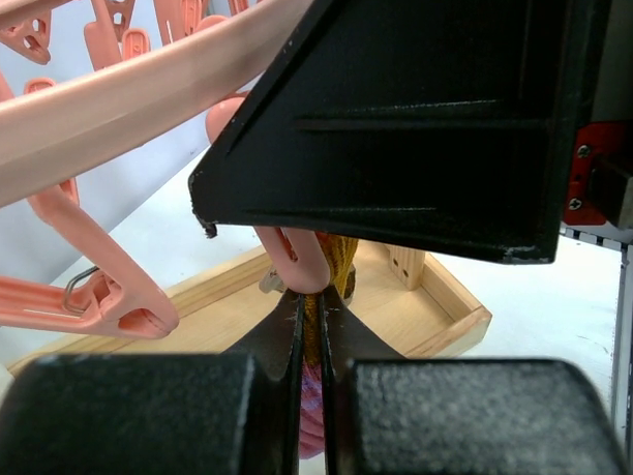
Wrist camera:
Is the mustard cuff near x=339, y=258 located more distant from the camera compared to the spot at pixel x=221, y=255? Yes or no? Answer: no
